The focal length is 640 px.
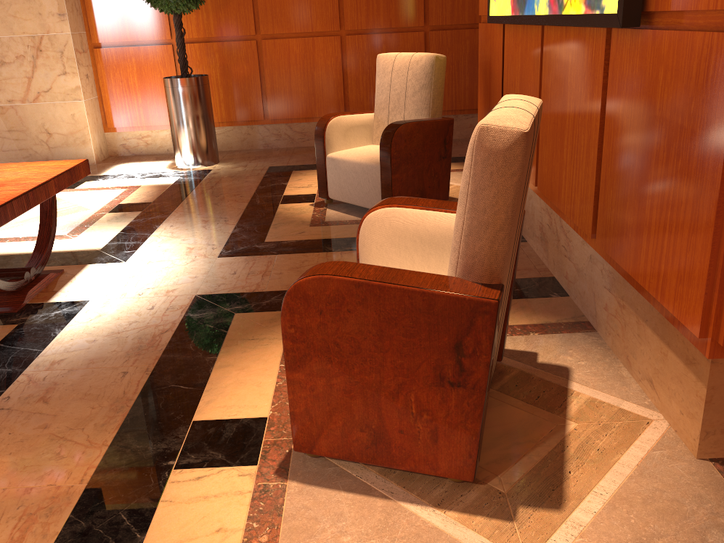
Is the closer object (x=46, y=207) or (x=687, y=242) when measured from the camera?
(x=687, y=242)

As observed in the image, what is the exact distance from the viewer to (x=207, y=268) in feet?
11.1

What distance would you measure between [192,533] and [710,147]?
5.22 ft

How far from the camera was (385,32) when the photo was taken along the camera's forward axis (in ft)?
19.8

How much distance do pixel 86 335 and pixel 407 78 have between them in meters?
2.50

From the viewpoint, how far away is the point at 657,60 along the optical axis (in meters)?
1.79

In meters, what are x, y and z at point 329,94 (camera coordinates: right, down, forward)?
(-0.32, -1.73, 6.23)

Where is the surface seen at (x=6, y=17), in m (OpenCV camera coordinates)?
(-3.15, -2.26, 5.64)

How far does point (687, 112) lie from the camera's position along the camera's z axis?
1.64 metres

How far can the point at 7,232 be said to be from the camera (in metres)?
4.16

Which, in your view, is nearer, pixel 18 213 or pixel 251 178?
pixel 18 213

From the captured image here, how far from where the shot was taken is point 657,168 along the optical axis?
1.83 meters

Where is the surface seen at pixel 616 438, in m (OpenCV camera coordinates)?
(0.74, 0.49, 1.90)

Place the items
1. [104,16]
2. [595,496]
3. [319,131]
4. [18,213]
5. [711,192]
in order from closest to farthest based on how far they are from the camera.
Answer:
[711,192], [595,496], [18,213], [319,131], [104,16]

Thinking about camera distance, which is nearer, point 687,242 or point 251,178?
point 687,242

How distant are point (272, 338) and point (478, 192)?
1.35 m

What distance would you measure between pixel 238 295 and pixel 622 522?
6.37 feet

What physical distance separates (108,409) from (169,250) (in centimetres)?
162

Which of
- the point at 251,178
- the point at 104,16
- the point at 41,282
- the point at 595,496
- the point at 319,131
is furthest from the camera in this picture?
the point at 104,16

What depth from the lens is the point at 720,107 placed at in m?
1.49

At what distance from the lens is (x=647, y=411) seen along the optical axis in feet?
6.61

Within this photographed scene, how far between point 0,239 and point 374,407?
330cm

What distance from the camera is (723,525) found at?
157 cm
